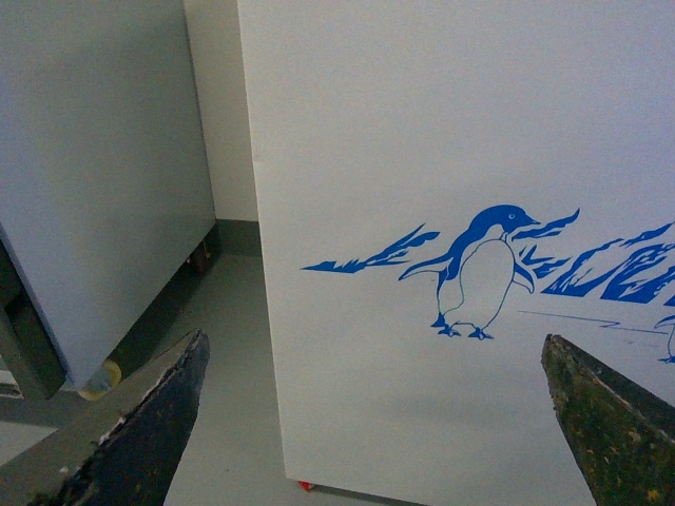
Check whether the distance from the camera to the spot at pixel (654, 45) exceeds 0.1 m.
Yes.

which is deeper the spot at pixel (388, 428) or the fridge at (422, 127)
The spot at pixel (388, 428).

